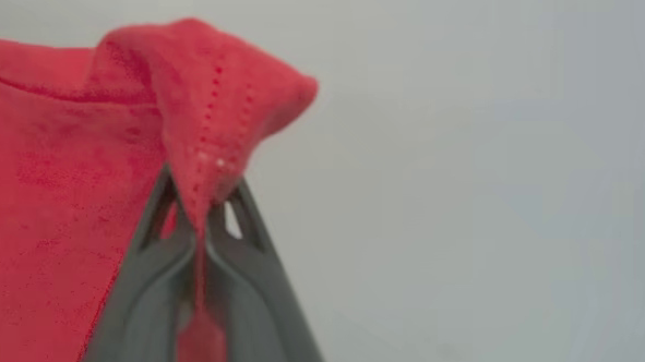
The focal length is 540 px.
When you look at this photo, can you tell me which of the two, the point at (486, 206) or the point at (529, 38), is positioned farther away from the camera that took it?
The point at (486, 206).
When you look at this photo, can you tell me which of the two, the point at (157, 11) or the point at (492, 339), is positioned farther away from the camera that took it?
The point at (492, 339).
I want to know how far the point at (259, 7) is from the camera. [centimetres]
Around 38.4 cm.
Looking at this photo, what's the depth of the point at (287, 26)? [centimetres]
Around 38.9 cm.
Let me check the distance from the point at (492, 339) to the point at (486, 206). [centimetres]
Around 13.5 cm.
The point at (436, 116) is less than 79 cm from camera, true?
Yep.
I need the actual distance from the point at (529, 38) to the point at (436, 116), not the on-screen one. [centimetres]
Around 7.7 cm.
